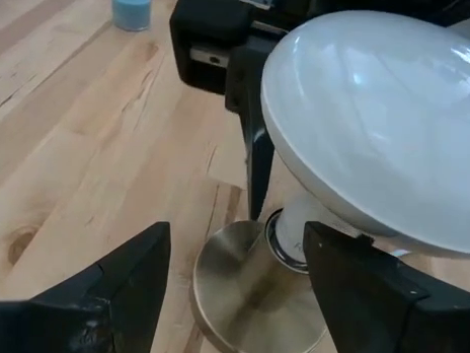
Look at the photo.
1. offset fingertips→the bulb at (400,128), gripper frame, all three axes
In meters, please.
0.036 m right; 0.041 m up; 0.018 m back.
